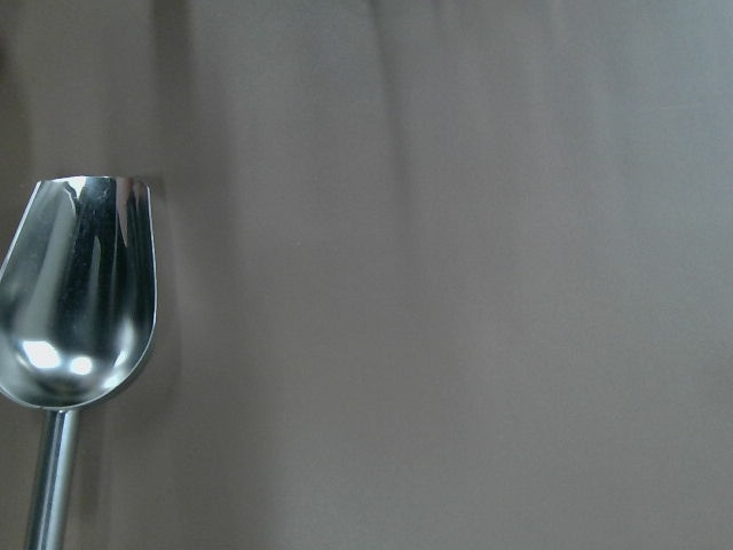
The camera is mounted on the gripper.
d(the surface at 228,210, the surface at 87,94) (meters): 0.12
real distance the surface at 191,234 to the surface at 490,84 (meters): 0.22
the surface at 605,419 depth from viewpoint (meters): 0.34
